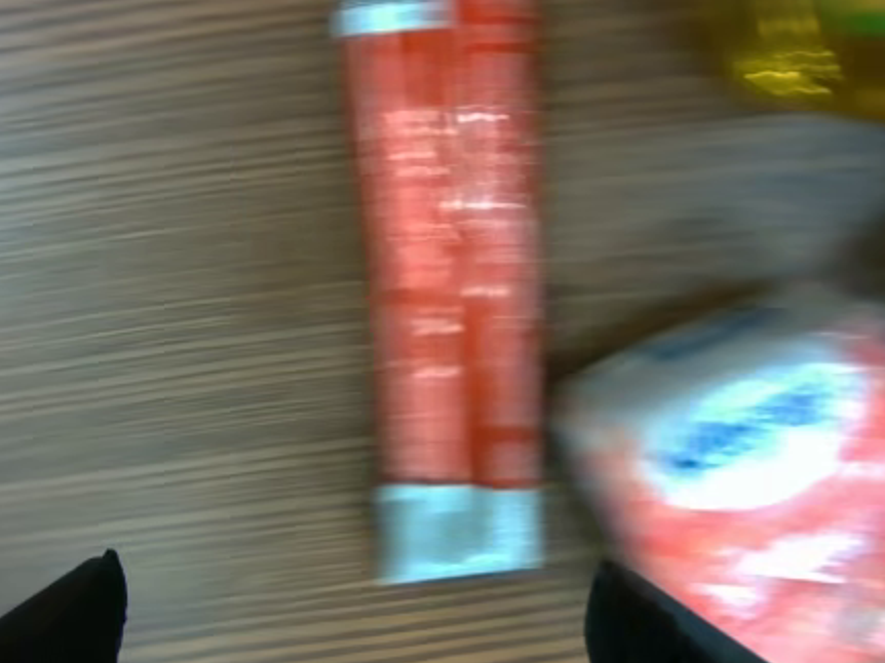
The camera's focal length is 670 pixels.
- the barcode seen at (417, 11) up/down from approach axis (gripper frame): up: 8 centimeters
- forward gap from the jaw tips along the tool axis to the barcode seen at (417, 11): 5 centimeters
